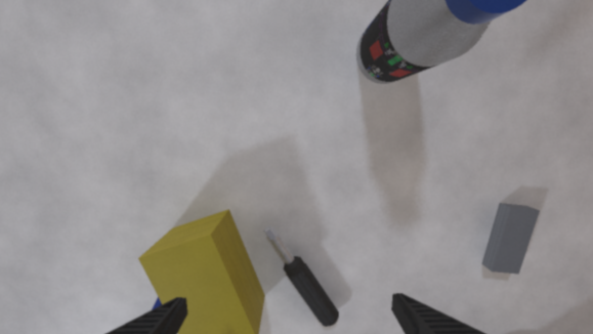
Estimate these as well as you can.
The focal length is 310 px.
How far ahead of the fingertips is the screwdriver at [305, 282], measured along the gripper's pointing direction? roughly 111 mm
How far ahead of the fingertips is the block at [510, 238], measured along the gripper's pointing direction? roughly 112 mm
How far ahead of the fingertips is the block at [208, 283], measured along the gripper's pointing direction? roughly 68 mm
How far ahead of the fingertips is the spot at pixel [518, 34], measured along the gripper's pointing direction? roughly 124 mm
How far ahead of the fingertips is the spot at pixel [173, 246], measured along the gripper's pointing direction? roughly 68 mm
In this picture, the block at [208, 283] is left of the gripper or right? left
